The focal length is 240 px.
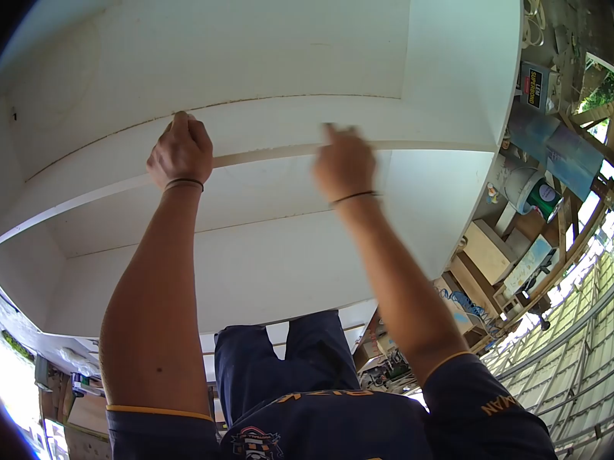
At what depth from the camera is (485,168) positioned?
1.563 ft

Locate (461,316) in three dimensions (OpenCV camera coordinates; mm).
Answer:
(1290, 738, 1594)

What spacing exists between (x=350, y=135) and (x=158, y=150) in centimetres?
25.2

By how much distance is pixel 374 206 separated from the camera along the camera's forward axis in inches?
10.76

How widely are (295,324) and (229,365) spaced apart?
9.18 inches

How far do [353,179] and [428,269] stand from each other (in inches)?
26.00

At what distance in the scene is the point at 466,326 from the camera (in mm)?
1623

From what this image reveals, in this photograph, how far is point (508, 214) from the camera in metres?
1.383

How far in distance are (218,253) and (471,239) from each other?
178.1 centimetres

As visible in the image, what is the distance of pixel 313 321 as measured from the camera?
24.54 inches

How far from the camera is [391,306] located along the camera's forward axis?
259 millimetres

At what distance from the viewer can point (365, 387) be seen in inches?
158.40

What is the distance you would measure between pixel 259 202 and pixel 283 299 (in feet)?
1.424

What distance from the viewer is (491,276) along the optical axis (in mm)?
1381

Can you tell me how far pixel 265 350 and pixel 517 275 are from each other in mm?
1630

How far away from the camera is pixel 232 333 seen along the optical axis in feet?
1.873

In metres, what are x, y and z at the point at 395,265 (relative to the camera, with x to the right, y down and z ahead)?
(0.099, 0.040, 0.254)

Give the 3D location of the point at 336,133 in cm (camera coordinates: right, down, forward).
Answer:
(3.7, -12.8, 29.5)
